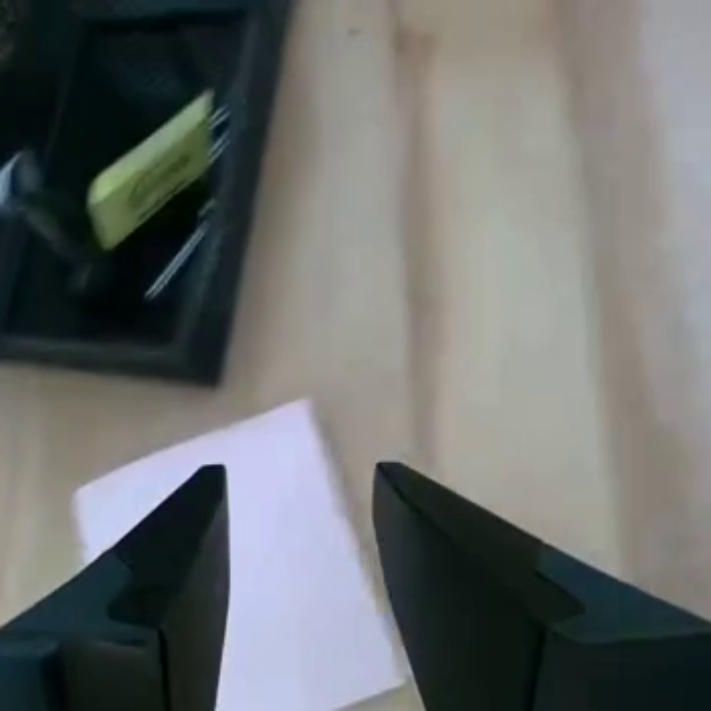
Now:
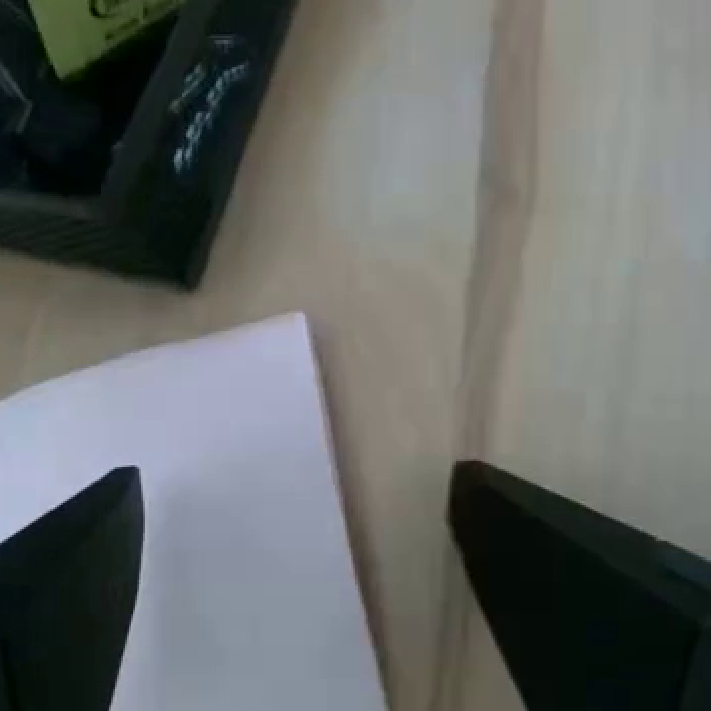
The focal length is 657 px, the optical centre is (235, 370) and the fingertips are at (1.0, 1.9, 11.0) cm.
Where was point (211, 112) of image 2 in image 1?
[215, 257]
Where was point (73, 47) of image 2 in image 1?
[118, 228]
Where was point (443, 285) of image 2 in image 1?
[390, 368]
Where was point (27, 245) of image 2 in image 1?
[88, 365]
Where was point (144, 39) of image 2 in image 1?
[159, 210]
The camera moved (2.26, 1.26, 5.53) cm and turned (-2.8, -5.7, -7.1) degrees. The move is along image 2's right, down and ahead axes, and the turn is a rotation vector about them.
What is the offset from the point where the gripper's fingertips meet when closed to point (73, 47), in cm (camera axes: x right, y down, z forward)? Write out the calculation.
In image 1: (118, 228)
Lens distortion: small
Without the rotation = (118, 228) rotated by (2.8, 5.7, 7.1) degrees = (204, 186)
Shift in y = 186 − 47 = 139 px
Pixels from centre = 186 − 370 = -184 px
Depth = (focal length × move down − pixels from centre × move ahead) ÷ shift = (657 × 1.26 − (-184) × 5.53) ÷ 139 = (827.82 − (-1017.52)) ÷ 139 = 1845.34 ÷ 139 = 13.3 cm
Right of the camera = (x − centre x) × depth ÷ focal length = (73 − 235) × 13.3 ÷ 657 = -3.3 cm
Down from the camera = (y − centre y) × depth ÷ focal length = (47 − 370) × 13.3 ÷ 657 = -6.5 cm
From the fingertips = (right, down, depth) − fingertips = (-3.3, -6.5, 13.3) − (1.0, 1.9, 11.0) = (-4.3, -8.4, 2.3) cm
Would the fingertips close on that exact spot? no
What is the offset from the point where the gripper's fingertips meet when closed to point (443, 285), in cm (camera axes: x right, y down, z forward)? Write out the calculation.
In image 1: (390, 368)
Lens distortion: small
Without the rotation = (390, 368) rotated by (2.8, 5.7, 7.1) degrees = (462, 359)
Shift in y = 359 − 285 = 74 px
Pixels from centre = 359 − 370 = -11 px
Depth = (focal length × move down − pixels from centre × move ahead) ÷ shift = (657 × 1.26 − (-11) × 5.53) ÷ 74 = (827.82 − (-60.83)) ÷ 74 = 888.65 ÷ 74 = 12.0 cm
Right of the camera = (x − centre x) × depth ÷ focal length = (443 − 235) × 12.0 ÷ 657 = 3.8 cm
Down from the camera = (y − centre y) × depth ÷ focal length = (285 − 370) × 12.0 ÷ 657 = -1.6 cm
From the fingertips = (right, down, depth) − fingertips = (3.8, -1.6, 12.0) − (1.0, 1.9, 11.0) = (2.8, -3.5, 1.0) cm
Would the fingertips close on that exact spot? no
